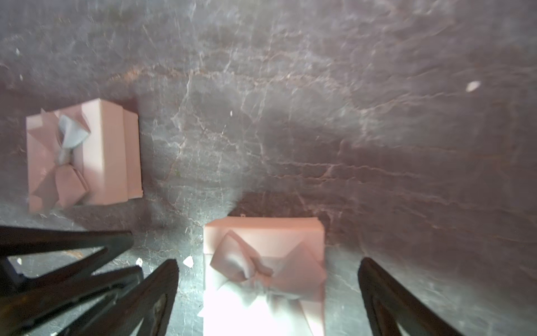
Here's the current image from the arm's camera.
> What is the forward (approach-axis) distance from the jaw tips to the pink bow-tied carton at pixel 271,251 in mm? Roughly is fine.
~14 mm
> How far sideways must you move the gripper to be aligned with the pink bow-tied carton at pixel 271,251 in mm? Roughly is fine.
right: 3 mm
